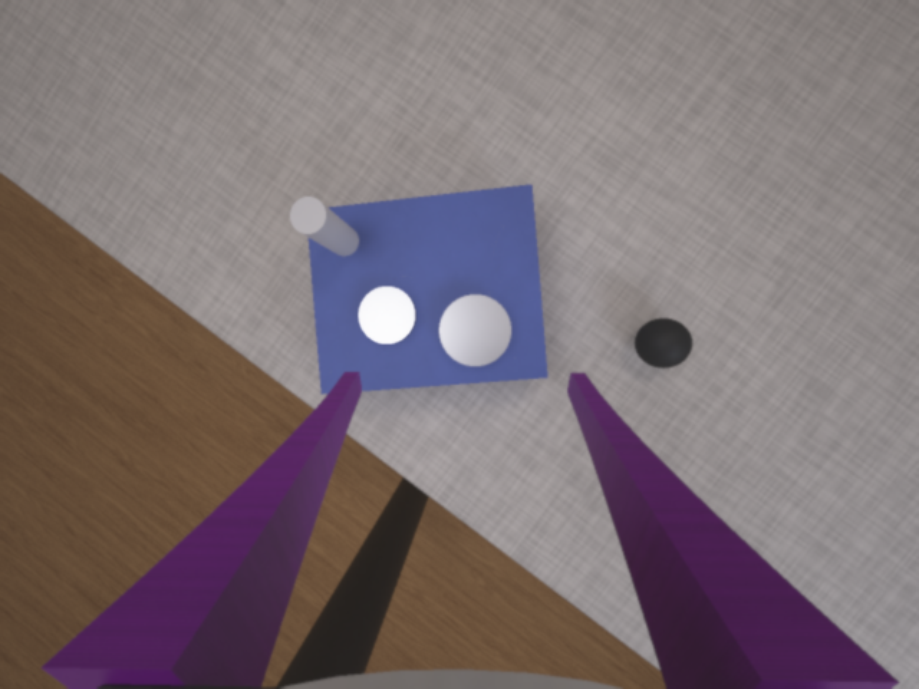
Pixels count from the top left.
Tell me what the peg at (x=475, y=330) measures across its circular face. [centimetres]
5.3
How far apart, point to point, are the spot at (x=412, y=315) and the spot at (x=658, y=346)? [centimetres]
19.6
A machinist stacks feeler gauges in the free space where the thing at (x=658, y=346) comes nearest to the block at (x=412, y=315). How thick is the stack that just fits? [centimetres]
8.2
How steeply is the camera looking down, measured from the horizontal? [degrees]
86
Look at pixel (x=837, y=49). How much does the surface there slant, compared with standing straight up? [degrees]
90
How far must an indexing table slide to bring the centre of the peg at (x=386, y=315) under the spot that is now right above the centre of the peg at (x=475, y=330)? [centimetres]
6.9
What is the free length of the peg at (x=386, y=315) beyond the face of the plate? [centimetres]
0.7
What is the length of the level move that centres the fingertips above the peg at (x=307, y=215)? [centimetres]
14.0
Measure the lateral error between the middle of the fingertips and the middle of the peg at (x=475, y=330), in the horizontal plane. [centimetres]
2.4
